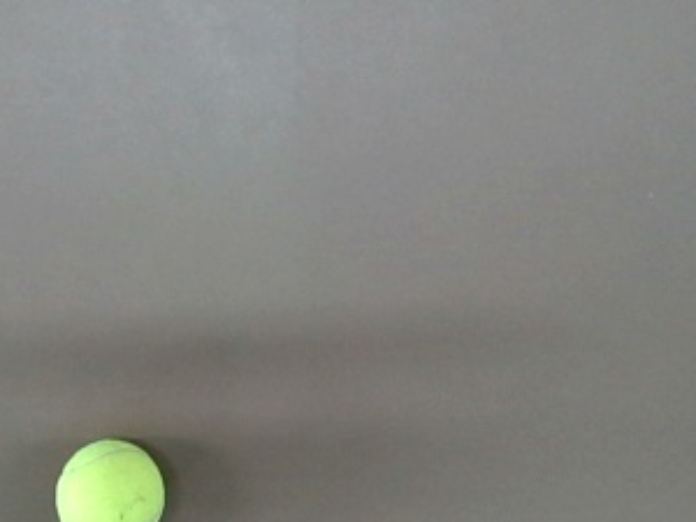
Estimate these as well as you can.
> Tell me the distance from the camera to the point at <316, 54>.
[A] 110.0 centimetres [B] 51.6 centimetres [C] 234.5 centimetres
B
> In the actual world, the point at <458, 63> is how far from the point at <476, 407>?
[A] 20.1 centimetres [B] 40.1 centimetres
A
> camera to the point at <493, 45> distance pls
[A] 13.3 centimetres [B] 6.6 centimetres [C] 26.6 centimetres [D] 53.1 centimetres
D
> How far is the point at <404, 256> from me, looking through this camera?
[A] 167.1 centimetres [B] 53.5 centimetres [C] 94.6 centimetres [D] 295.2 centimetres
B
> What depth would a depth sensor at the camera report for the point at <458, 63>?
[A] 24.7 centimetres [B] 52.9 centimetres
B
